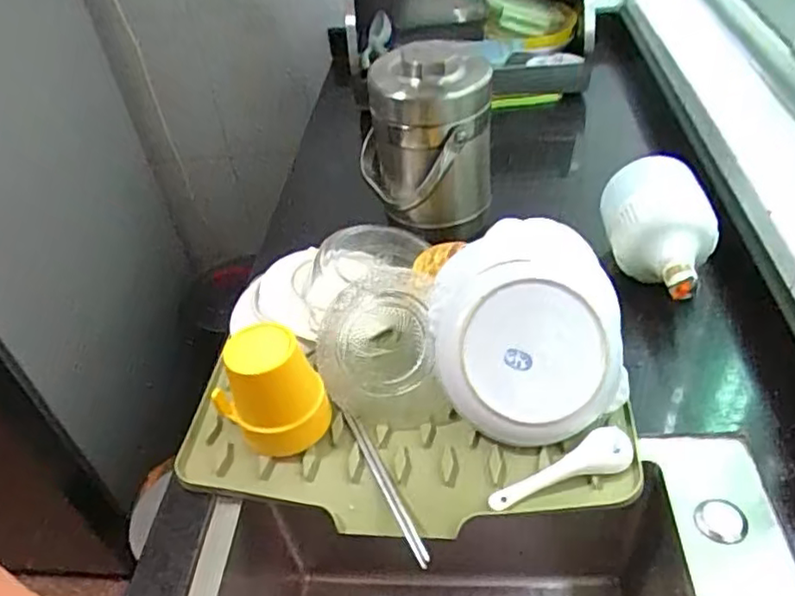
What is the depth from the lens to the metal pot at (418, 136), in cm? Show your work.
Opposite edges: (426, 41), (426, 231)
Real size across the view ~ 21.9 cm
Size in the image = 231 - 41 = 190 px
Focal length ~ 640 px
Distance = focal length * real size / size in the image = 640 * 21.9 / 190 = 73.8 cm
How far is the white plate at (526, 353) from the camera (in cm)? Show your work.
Opposite edges: (434, 356), (622, 357)
Real size across the view ~ 15.8 cm
Size in the image = sqrt((622 - 434)**2 + (357 - 356)**2) = 188 px
Distance = focal length * real size / size in the image = 640 * 15.8 / 188 = 53.8 cm
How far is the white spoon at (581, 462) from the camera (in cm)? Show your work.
Opposite edges: (488, 498), (633, 451)
Real size across the view ~ 12.5 cm
Size in the image = sqrt((633 - 488)**2 + (498 - 451)**2) = 152 px
Distance = focal length * real size / size in the image = 640 * 12.5 / 152 = 52.6 cm
